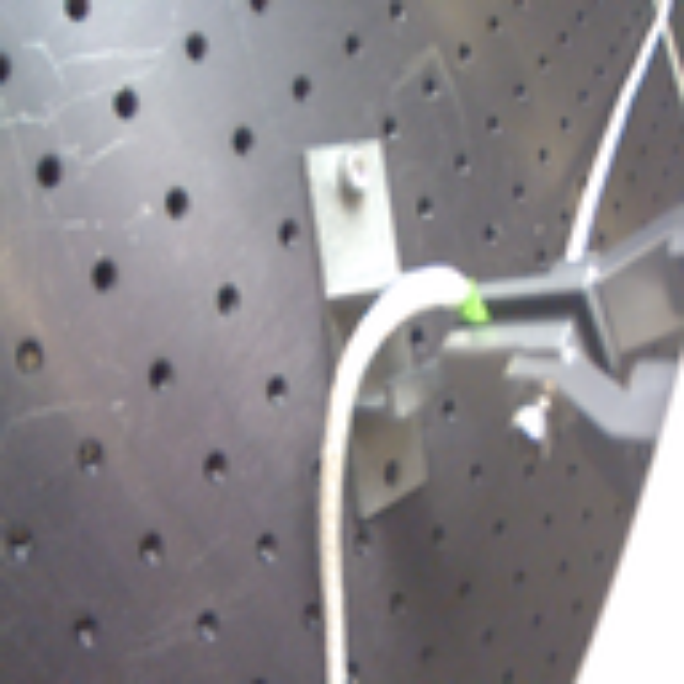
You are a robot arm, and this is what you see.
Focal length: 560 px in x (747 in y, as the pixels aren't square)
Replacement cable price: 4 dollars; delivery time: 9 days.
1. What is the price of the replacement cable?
4 dollars
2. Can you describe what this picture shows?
A dark metal surface with a grid of holes, a silver metal bracket attached to it, a curved white cable with a bright green bit at its end, and some grey parts on the right.
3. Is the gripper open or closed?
I can't tell for sure from this view whether the gripper is open or closed.
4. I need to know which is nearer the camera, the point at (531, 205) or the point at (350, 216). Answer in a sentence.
When the point at (531, 205) and the point at (350, 216) are compared by distance to the camera, the closer is the point at (350, 216).
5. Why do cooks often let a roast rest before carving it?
Resting helps the meat hold on to its juices when it is cut.
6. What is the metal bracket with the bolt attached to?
It is attached to the dark surface full of holes.
